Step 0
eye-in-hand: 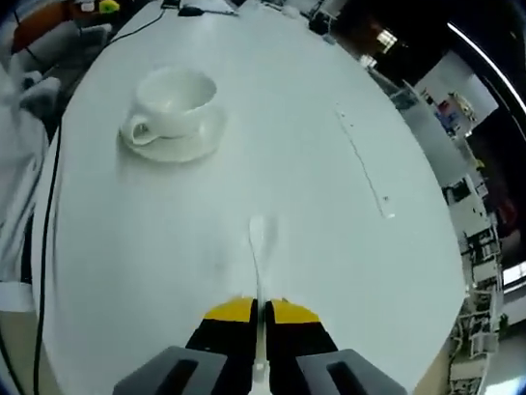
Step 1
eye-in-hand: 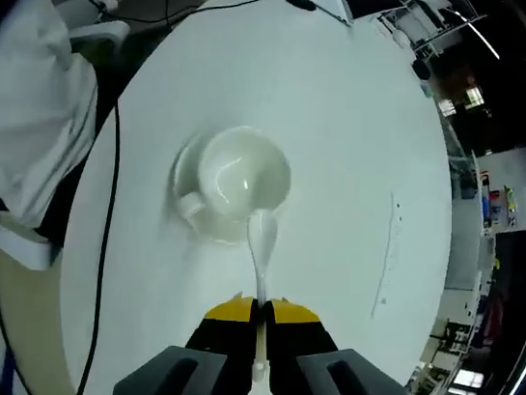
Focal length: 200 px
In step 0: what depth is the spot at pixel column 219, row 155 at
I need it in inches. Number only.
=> 10.3
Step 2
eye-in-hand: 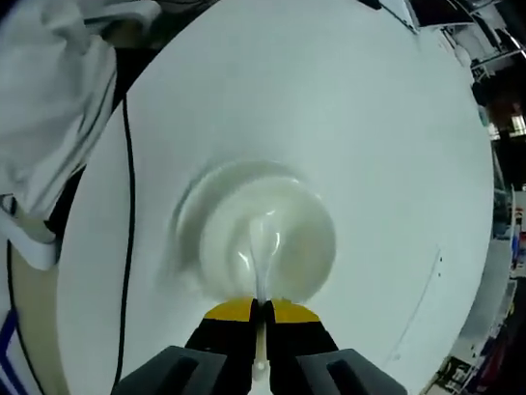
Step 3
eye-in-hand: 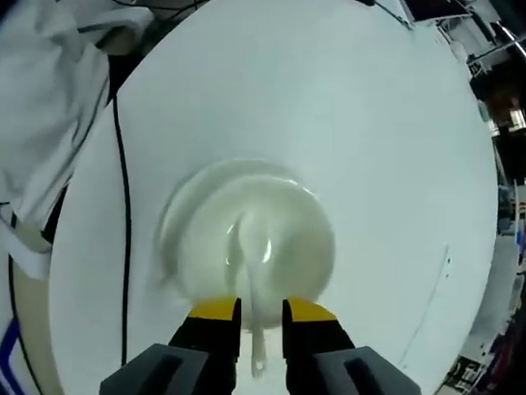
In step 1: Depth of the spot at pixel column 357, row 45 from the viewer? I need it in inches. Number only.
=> 19.2
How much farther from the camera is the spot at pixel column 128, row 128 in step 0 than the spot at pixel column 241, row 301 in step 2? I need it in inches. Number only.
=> 2.9
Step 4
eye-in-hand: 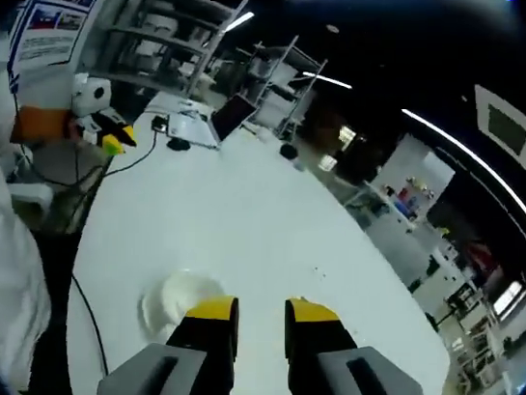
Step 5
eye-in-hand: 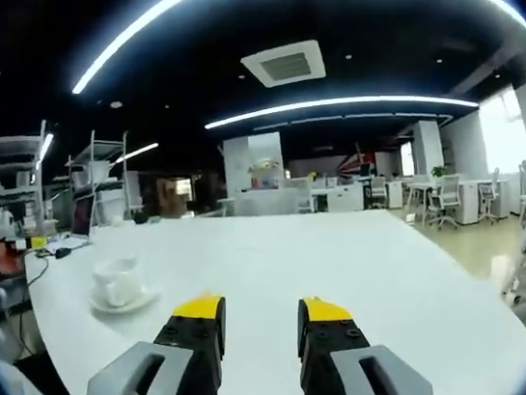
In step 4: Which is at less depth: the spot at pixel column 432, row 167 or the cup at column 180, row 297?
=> cup at column 180, row 297
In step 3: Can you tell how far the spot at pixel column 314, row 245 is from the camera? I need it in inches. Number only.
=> 7.2
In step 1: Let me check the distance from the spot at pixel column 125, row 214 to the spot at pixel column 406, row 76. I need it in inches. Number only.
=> 43.0
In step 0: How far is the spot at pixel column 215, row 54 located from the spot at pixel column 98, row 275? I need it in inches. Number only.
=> 18.9
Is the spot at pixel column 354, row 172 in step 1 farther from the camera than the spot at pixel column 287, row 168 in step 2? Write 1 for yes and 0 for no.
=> 1
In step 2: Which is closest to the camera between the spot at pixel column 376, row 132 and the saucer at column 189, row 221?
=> saucer at column 189, row 221
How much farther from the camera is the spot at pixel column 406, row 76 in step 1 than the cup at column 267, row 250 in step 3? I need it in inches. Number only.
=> 18.2
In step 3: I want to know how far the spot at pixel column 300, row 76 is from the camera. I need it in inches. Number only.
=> 8.4
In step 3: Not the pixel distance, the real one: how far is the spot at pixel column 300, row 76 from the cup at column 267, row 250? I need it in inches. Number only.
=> 7.9
